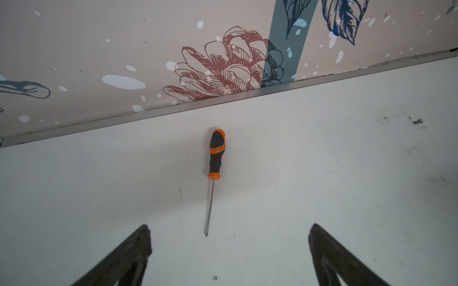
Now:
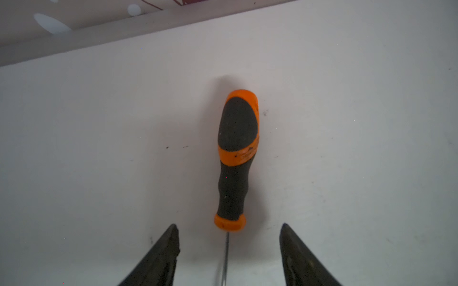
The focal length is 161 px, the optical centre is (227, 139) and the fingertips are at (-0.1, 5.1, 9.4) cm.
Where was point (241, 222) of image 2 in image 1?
[219, 175]
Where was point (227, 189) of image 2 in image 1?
[212, 162]
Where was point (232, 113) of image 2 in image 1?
[214, 136]
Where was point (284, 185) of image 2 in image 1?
[238, 165]
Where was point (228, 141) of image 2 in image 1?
[212, 145]
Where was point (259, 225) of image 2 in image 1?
[227, 181]
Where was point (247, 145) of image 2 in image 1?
[219, 145]
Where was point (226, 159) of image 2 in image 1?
[211, 151]
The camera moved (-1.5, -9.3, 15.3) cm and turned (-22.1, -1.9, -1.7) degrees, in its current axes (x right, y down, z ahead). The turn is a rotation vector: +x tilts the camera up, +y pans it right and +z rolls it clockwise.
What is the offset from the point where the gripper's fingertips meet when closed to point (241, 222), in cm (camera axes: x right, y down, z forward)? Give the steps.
Same point in image 1: (219, 175)
Lens distortion: small
With the camera's turn undone = (219, 175) rotated by (22.1, 1.9, 1.7) degrees = (224, 112)
Parallax in y = 112 - 222 = -110 px
Pixels from centre = 112 - 139 = -27 px
Depth = (focal length * move down - pixels from centre * move ahead) / parallax = (161 * (-9.3) - (-27) * 15.3) / (-110) = (-1497.3 - (-413.1)) / (-110) = -1084.2 / (-110) = 9.9 cm
Right of the camera ≈ 0.8 cm
Down from the camera ≈ 4.8 cm
From the fingertips = (right, down, depth) - fingertips = (0.8, 4.8, 9.9) - (-0.1, 5.1, 9.4) = (0.9, -0.3, 0.5) cm
If I closed now, would that point be between the fingertips? maybe
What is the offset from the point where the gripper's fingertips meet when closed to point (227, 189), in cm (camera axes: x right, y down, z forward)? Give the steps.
Same point in image 1: (212, 162)
Lens distortion: small
With the camera's turn undone = (212, 162) rotated by (22.1, 1.9, 1.7) degrees = (217, 99)
Parallax in y = 99 - 189 = -90 px
Pixels from centre = 99 - 139 = -40 px
Depth = (focal length * move down - pixels from centre * move ahead) / parallax = (161 * (-9.3) - (-40) * 15.3) / (-90) = (-1497.3 - (-612)) / (-90) = -885.3 / (-90) = 9.8 cm
Right of the camera ≈ 0.0 cm
Down from the camera ≈ 2.8 cm
From the fingertips = (right, down, depth) - fingertips = (0.0, 2.8, 9.8) - (-0.1, 5.1, 9.4) = (0.1, -2.3, 0.4) cm
If I closed now, would that point be between the fingertips? maybe
